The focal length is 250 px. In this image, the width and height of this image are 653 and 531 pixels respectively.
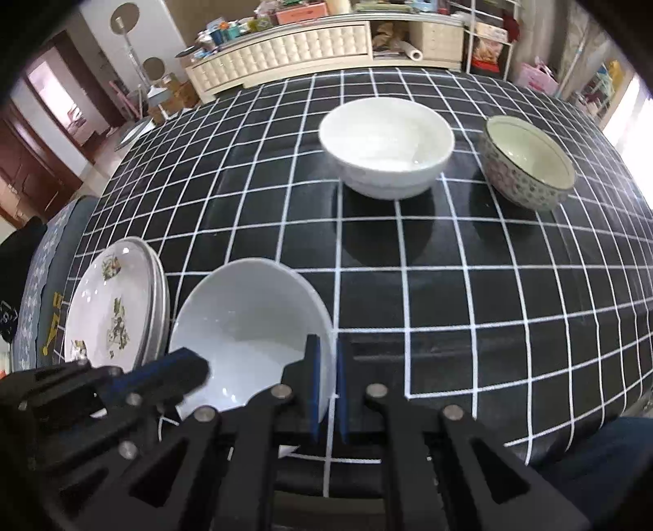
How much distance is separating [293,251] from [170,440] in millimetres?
162

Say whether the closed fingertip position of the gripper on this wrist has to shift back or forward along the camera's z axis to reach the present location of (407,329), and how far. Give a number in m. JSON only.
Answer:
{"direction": "forward", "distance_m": 0.028}

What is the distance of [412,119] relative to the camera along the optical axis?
17.6 centimetres

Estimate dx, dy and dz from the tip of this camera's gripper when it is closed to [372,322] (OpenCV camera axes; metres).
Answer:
(0.029, -0.007, 0.034)

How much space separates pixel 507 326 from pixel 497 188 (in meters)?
0.116

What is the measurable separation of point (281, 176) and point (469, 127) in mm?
232

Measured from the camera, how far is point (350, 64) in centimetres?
101.7

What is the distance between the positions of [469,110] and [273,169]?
27.1 centimetres

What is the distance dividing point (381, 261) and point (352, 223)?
0.040 metres

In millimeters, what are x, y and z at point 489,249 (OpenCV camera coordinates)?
(129, -22, 167)

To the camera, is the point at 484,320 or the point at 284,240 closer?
the point at 484,320

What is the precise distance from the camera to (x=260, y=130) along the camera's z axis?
27.5 centimetres

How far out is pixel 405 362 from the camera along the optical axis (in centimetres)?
14.9

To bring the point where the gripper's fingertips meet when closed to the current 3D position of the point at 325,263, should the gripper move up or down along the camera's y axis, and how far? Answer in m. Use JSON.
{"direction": "up", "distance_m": 0.047}

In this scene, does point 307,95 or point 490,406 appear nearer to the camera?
point 490,406

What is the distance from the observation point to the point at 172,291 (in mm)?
202

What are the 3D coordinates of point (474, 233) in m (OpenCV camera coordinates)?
(0.119, -0.036, 0.174)

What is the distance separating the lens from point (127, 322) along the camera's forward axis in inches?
6.72

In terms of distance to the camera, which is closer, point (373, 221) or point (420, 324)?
point (420, 324)

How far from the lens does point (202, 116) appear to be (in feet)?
1.100

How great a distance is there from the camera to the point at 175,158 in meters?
0.295

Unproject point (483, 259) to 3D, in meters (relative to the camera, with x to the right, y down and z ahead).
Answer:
(0.120, -0.014, 0.165)

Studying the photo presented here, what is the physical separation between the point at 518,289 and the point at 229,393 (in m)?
0.222

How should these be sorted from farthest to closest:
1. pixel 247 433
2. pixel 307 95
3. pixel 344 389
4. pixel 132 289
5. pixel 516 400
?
1. pixel 307 95
2. pixel 132 289
3. pixel 516 400
4. pixel 344 389
5. pixel 247 433

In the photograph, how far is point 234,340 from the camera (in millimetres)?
156

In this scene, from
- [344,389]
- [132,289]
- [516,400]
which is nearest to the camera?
[344,389]

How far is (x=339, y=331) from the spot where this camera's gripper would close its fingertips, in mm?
37
